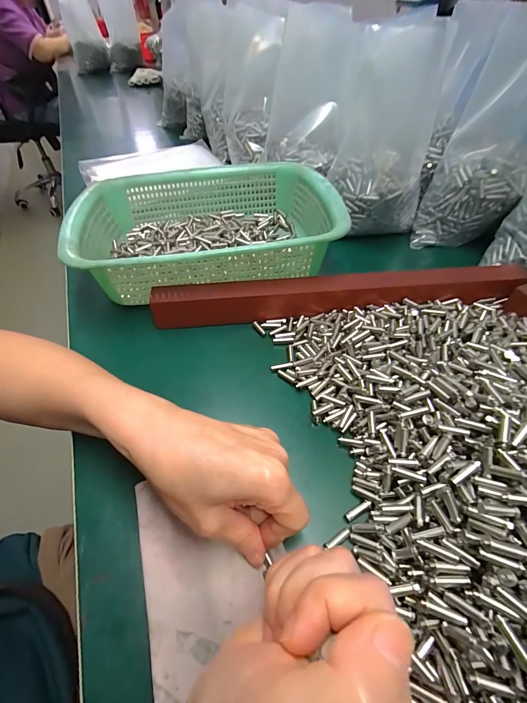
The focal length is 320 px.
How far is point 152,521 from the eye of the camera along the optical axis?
21.2 centimetres

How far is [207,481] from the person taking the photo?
0.547ft

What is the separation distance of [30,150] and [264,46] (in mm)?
2241

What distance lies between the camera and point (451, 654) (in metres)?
0.155

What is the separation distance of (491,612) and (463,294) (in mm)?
291

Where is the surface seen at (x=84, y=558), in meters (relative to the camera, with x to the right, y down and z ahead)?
(-0.116, 0.134, 0.200)

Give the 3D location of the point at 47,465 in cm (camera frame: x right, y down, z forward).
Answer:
(-33.0, 17.5, 47.4)

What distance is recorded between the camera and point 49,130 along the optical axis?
1866 millimetres

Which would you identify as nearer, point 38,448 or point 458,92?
point 458,92

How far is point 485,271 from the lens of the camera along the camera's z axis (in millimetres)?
347

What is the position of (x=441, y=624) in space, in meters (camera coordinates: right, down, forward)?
(0.093, 0.144, 0.166)

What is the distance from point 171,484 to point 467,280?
348 mm

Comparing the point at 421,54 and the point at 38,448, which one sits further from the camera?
the point at 38,448

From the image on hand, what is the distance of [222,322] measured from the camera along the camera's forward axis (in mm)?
345

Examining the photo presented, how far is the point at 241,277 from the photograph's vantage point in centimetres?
34.0

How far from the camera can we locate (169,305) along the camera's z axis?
0.317 m

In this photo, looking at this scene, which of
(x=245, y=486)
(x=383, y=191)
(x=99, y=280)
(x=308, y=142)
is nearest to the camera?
(x=245, y=486)

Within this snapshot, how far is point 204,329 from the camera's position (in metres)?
0.346

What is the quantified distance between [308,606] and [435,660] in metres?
0.119

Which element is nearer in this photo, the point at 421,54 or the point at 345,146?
the point at 421,54

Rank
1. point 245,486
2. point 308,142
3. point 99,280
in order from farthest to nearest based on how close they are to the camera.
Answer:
point 308,142, point 99,280, point 245,486

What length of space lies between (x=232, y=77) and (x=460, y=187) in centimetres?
43.9

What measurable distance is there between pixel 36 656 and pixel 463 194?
634 mm
